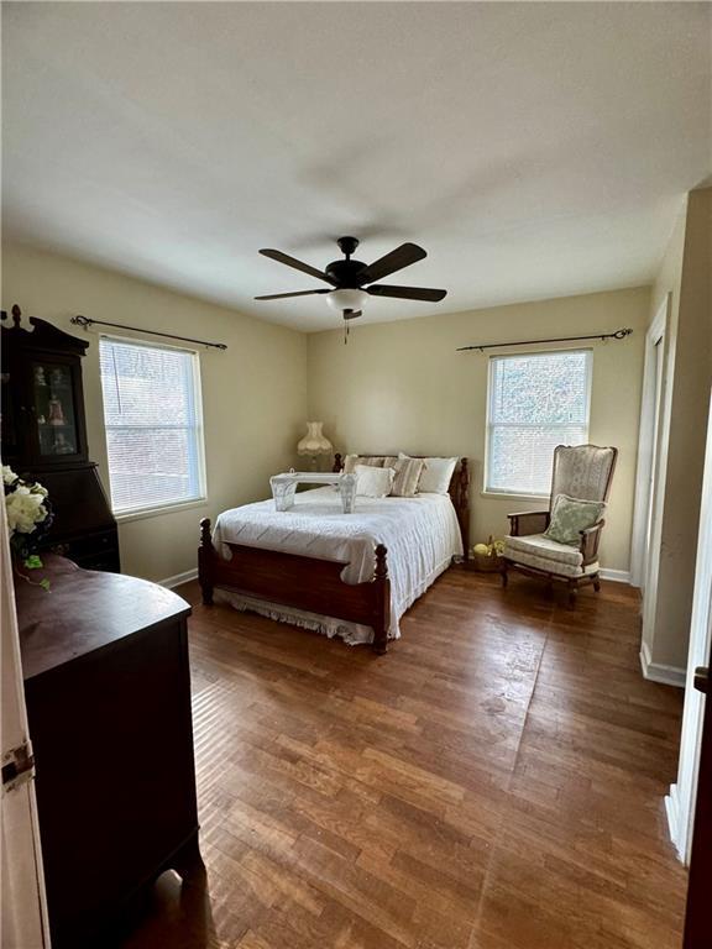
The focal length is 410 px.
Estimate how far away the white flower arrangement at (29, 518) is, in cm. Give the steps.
Edges: (14, 472), (29, 584)
Actual size ≈ 34.1 cm
Size in the image = sqrt((29 - 14)^2 + (584 - 472)^2) = 113 px
Depth = focal length * actual size / size in the image = 410 * 34.1 / 113 = 123.7 cm
